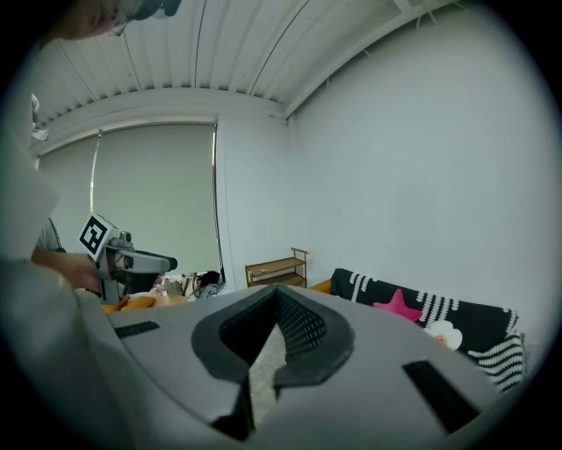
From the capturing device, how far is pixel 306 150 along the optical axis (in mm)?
1687

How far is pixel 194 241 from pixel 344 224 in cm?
168.8

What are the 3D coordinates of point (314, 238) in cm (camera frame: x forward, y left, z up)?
(163.7, -44.7, -23.3)

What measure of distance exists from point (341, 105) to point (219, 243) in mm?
2086

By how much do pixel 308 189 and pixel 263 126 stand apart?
3.730 feet

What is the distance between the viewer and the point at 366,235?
3.440 feet

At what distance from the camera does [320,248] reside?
1565mm

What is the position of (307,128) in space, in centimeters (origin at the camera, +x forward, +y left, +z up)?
(161.1, -39.3, 126.9)

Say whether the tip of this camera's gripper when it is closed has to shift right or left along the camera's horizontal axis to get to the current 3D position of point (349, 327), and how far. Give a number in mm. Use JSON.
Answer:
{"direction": "right", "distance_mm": 41}

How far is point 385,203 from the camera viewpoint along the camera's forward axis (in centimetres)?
88.6

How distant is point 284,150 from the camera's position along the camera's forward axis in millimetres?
1816

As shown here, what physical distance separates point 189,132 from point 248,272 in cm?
193.7

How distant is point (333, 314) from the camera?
0.061 metres

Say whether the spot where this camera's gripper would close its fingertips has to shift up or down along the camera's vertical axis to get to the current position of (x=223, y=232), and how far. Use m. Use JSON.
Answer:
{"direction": "down", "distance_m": 0.089}

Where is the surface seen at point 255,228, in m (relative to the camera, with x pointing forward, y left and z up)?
(1.618, 0.300, -0.097)

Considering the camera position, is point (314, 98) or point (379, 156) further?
point (314, 98)

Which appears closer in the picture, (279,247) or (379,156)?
(379,156)

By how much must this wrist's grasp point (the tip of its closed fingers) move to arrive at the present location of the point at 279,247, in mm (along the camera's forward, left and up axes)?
(1646, -10, -311)

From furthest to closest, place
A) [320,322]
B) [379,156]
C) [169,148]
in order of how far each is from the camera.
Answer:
[169,148]
[379,156]
[320,322]

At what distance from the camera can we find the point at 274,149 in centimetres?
175.1

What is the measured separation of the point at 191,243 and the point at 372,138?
2.157 m

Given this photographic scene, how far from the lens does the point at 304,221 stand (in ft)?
5.861

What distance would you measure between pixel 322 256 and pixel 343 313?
158.8 centimetres

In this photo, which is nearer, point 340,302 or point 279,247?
point 340,302

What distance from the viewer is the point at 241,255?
154.2cm

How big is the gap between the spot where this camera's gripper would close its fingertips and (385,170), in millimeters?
1227

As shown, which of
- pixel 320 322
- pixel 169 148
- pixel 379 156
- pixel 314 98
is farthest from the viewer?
pixel 314 98
